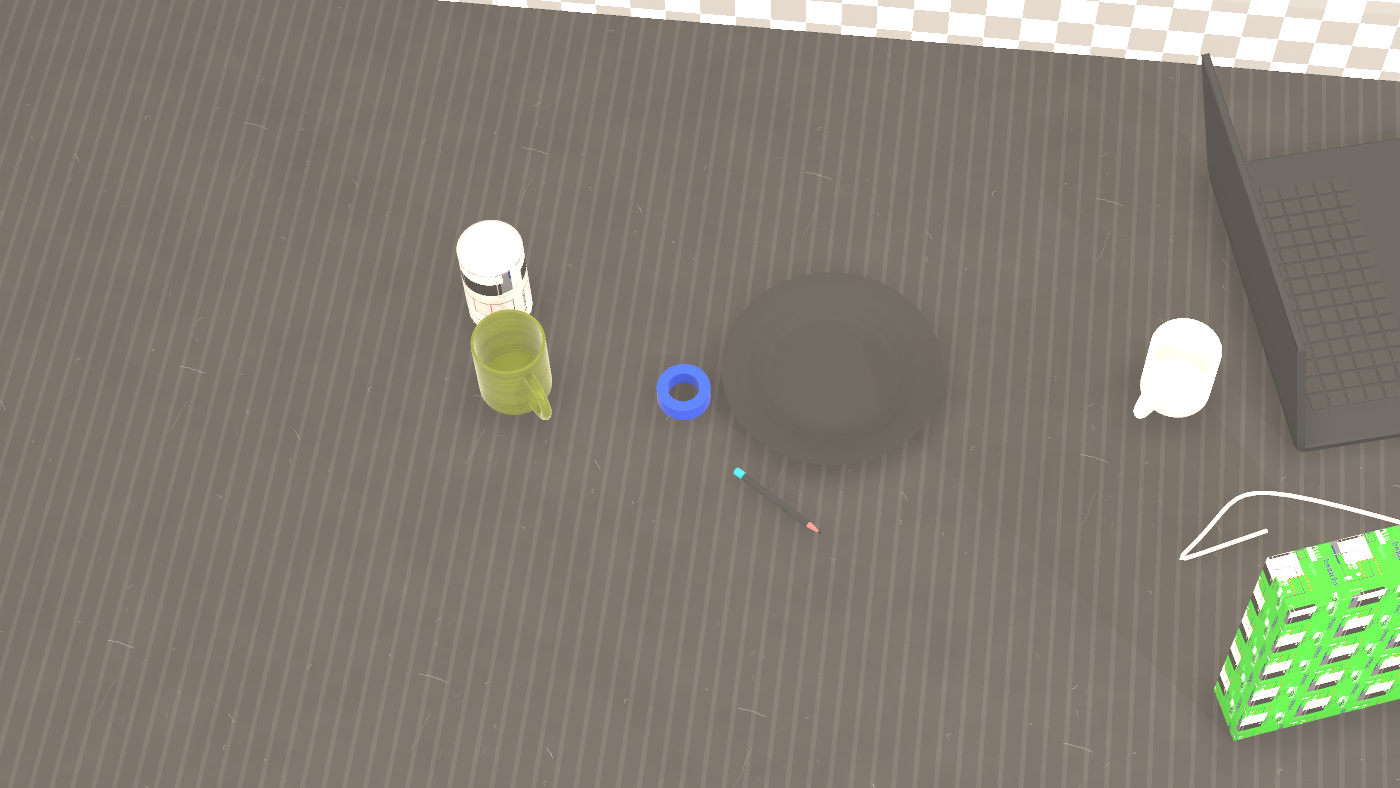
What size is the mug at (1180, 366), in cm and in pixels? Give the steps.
True span ≈ 9.8 cm
Edges: (1168, 415), (1193, 320)
Apparent span = √((1193 − 1168)² + (415 − 320)²) = 98 px
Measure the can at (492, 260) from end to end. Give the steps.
True span ≈ 9.2 cm
Edges: (484, 220), (502, 309)
Apparent span = √((502 − 484)² + (309 − 220)²) = 91 px
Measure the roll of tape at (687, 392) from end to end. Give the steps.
True span ≈ 5.3 cm
Edges: (657, 392), (710, 392)
Apparent span = 710 − 657 = 53 px
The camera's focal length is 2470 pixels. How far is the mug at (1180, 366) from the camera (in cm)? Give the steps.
Distance = focal length × true span / apparent span = 2470 × 9.8 / 98 = 247.0 cm
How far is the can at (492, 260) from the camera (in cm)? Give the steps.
Distance = focal length × true span / apparent span = 2470 × 9.2 / 91 = 249.7 cm
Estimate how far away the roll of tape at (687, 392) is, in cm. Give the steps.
Distance = focal length × true span / apparent span = 2470 × 5.3 / 53 = 247.0 cm
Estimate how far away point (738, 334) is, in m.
2.51
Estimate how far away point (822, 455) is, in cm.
243.8
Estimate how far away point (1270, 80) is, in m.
2.66
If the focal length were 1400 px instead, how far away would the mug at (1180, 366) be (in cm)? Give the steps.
Distance = focal length × true span / apparent span = 1400 × 9.8 / 98 = 140.0 cm
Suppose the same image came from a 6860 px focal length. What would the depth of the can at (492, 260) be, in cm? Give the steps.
Distance = focal length × true span / apparent span = 6860 × 9.2 / 91 = 693.5 cm
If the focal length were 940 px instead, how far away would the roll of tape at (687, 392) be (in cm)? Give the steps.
Distance = focal length × true span / apparent span = 940 × 5.3 / 53 = 94.0 cm
